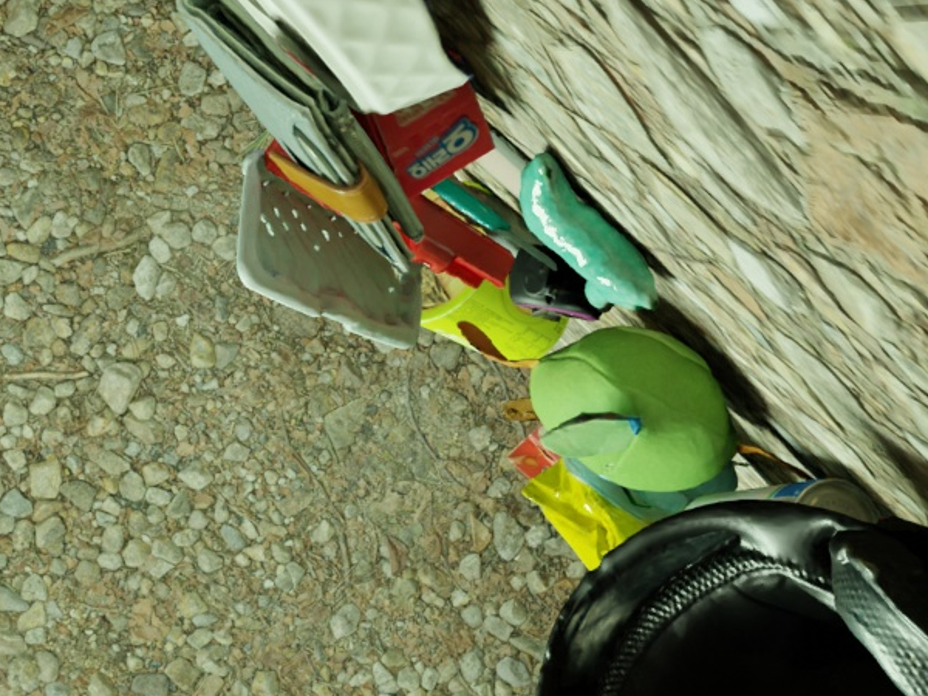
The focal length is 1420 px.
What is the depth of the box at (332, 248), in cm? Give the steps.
Edges: (239, 210), (421, 313)
Actual size ≈ 12.3 cm
Size in pixels = √((421 − 239)² + (313 − 210)²) = 209 px
Depth = focal length × actual size ÷ size in pixels = 1420 × 12.3 ÷ 209 = 83.6 cm
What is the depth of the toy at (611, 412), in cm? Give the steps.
Edges: (461, 325), (804, 477)
Actual size ≈ 22.0 cm
Size in pixels = √((804 − 461)² + (477 − 325)²) = 375 px
Depth = focal length × actual size ÷ size in pixels = 1420 × 22.0 ÷ 375 = 83.3 cm
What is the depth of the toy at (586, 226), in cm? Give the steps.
Edges: (528, 162), (650, 309)
Actual size ≈ 9.3 cm
Size in pixels = √((650 − 528)² + (309 − 162)²) = 191 px
Depth = focal length × actual size ÷ size in pixels = 1420 × 9.3 ÷ 191 = 69.1 cm
